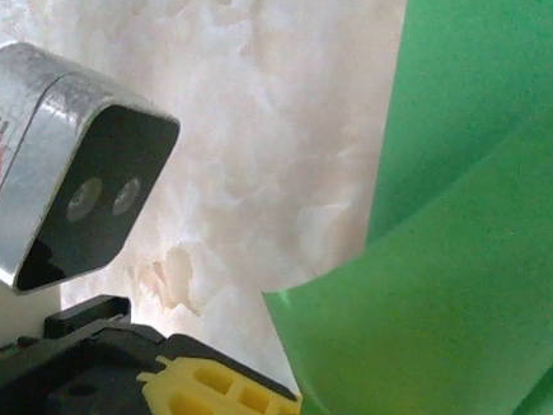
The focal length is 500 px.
What's the distance from my viewpoint to the paper @ [488, 309], in inches? Just the number. 3.3
Estimate how far from the lens point [308, 157] is. (in inches) Just the number. 5.3
If I'm looking through this camera, how far away is point [479, 382], in inches? Just the number. 3.3
is point [81, 92] more distant from the lens than point [170, 182] nope
What distance is point [130, 214] from the camera at, in inches? Just the number. 4.8
Would you say point [477, 127] lies more than 6 inches from where the camera is? nope
